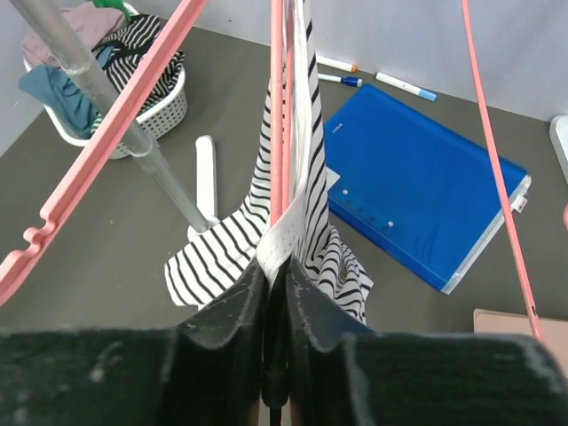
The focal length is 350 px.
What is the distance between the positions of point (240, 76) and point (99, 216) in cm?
38.1

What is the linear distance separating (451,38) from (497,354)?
2.089 feet

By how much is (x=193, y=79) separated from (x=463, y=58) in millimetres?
507

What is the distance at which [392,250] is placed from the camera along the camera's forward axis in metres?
0.519

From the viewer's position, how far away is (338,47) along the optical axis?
0.656 meters

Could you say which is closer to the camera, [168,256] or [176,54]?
[168,256]

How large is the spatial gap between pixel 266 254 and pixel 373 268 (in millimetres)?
423

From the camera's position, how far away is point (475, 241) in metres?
0.509

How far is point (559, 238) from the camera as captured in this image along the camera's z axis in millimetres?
502

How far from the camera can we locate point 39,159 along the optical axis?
2.226 feet

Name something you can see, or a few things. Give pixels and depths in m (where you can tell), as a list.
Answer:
- blue folder (417,186): 0.555 m
- thin pink hanger wire (277,133)
- white strap (297,190)

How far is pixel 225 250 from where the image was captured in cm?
52.1

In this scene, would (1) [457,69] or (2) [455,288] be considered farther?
(1) [457,69]

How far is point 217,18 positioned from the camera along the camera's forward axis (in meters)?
0.734

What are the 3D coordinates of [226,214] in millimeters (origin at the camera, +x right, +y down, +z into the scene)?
(-95, -3, 581)

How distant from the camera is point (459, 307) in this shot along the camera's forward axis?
48.0 centimetres

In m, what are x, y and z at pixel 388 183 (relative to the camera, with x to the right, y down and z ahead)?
(0.169, -0.053, 0.561)

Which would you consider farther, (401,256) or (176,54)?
(176,54)
